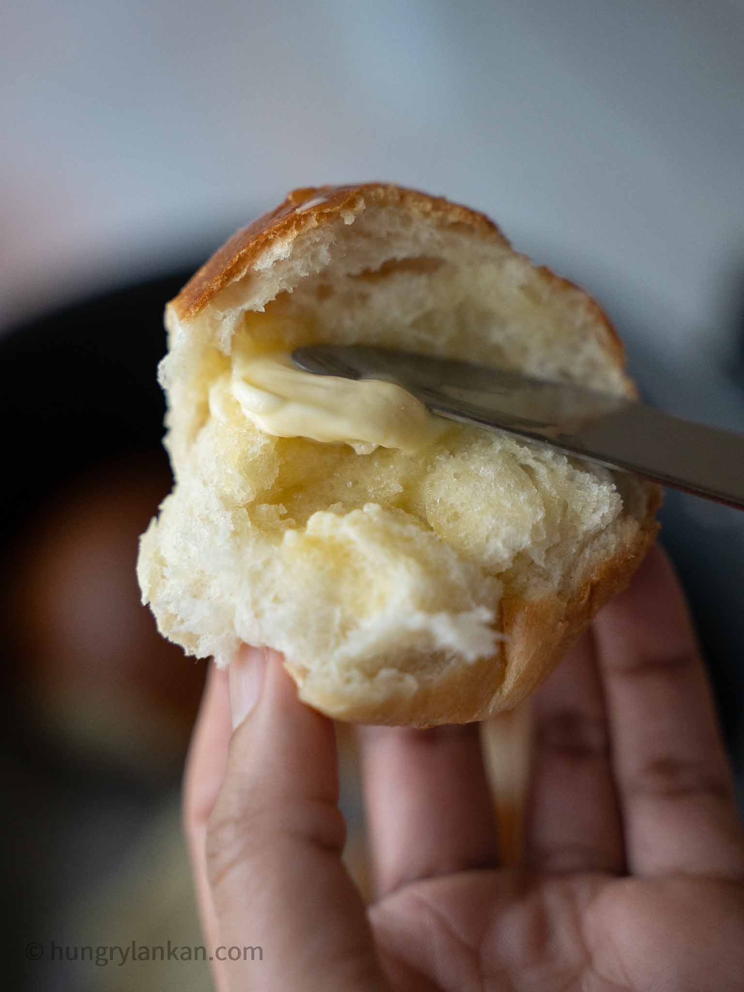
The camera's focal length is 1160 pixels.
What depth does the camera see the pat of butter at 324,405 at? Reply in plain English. The estimated depth of the pat of butter at 324,405 from the camera is 167 millimeters.
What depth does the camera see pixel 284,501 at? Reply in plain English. The estimated depth of pixel 284,501 from the camera is 175 millimeters.
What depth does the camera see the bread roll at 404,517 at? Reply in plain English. The estimated depth of the bread roll at 404,517 from the camera is 169 millimeters.
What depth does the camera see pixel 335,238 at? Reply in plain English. The estimated depth of pixel 335,238 from the camera is 171 millimeters.
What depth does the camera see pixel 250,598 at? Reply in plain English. The estimated depth of pixel 250,598 from the camera is 160 millimeters.
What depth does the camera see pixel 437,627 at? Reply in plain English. The estimated depth of pixel 437,627 from the camera is 154 millimeters.
